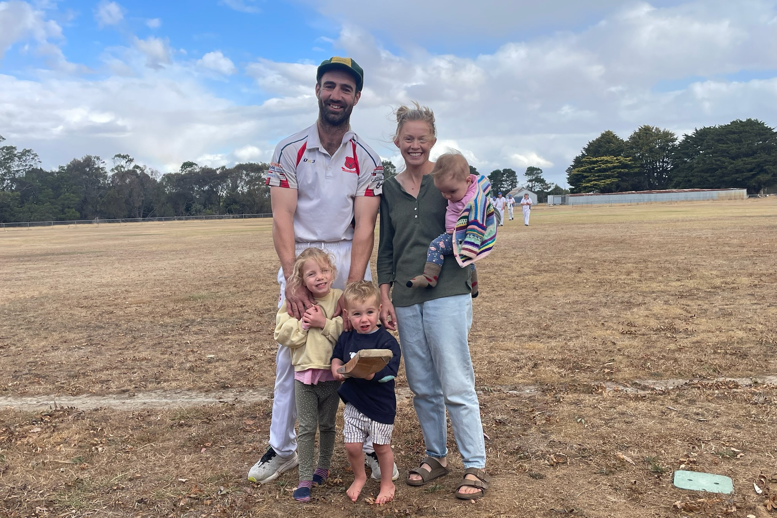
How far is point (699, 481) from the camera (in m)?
3.288
